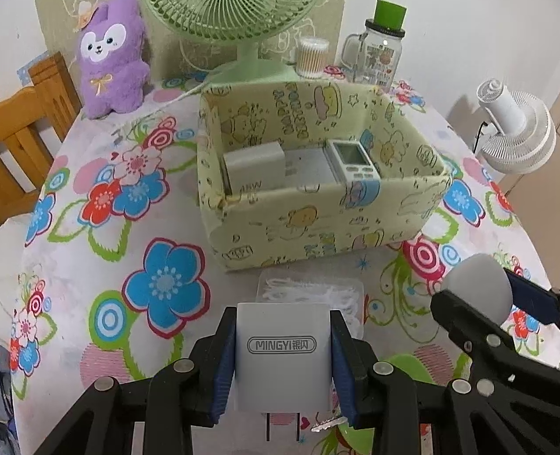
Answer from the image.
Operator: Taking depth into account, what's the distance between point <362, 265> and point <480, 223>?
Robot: 0.199 metres
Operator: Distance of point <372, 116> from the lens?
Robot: 0.284 metres
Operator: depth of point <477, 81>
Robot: 0.594 metres
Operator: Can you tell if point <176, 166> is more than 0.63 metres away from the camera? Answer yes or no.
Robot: No
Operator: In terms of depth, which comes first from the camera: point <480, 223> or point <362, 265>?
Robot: Point <362, 265>
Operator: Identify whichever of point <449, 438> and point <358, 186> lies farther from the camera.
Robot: Point <358, 186>
